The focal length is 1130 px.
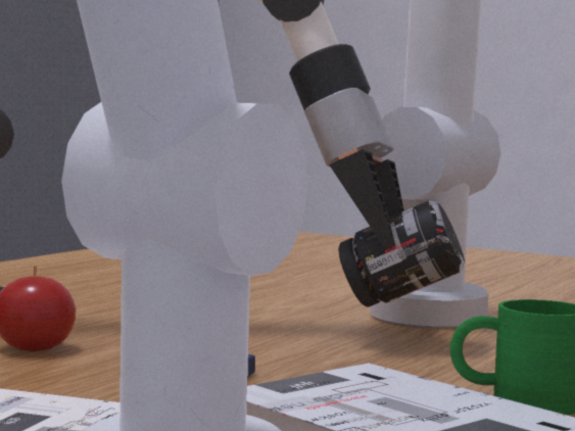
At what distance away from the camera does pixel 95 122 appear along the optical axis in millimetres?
624

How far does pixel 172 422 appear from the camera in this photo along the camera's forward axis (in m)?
0.61

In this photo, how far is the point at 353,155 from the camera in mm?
1011

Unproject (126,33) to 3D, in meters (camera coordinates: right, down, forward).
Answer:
(-0.080, -0.090, 0.564)

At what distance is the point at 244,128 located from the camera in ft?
1.93

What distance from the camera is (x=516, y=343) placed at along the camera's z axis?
2.766ft

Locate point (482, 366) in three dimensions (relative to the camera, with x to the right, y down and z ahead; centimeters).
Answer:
(17.4, 13.4, 99.7)

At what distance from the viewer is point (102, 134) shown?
61.5 cm

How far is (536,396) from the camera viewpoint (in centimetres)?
83.8

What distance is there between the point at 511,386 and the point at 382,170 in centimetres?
32.7

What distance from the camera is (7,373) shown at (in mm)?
926

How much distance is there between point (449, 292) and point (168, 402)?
61.5cm

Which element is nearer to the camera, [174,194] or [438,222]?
[174,194]

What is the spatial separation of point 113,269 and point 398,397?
0.76 meters

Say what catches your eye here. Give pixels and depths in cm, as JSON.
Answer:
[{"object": "book", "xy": [423, 426], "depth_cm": 75.0}, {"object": "jar", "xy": [404, 261], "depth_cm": 103.1}, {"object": "mug", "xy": [533, 353], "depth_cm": 83.6}]

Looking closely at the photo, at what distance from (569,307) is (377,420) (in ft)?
0.70
